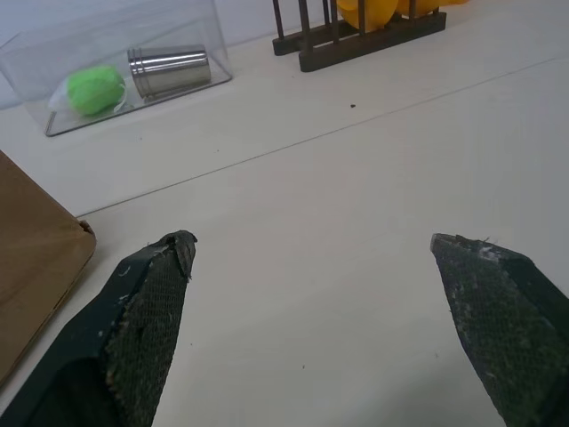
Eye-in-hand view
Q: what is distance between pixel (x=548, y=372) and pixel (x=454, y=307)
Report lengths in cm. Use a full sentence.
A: Pixel (x=454, y=307) lies at a distance from pixel (x=548, y=372) of about 3 cm.
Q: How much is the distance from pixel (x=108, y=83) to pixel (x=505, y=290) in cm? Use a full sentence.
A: Going straight from pixel (x=108, y=83) to pixel (x=505, y=290) covers 43 cm.
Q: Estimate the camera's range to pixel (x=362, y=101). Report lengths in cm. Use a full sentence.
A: The range from the camera to pixel (x=362, y=101) is 33 cm.
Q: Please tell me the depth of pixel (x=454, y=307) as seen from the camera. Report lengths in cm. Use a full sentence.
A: In this image, the depth of pixel (x=454, y=307) is roughly 9 cm.
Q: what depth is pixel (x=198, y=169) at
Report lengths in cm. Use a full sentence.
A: Looking through the camera, pixel (x=198, y=169) is about 29 cm away.
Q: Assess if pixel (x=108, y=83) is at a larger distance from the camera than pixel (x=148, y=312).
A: Yes
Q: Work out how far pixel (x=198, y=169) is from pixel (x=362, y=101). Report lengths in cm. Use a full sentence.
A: The distance from pixel (x=198, y=169) to pixel (x=362, y=101) is 17 cm.
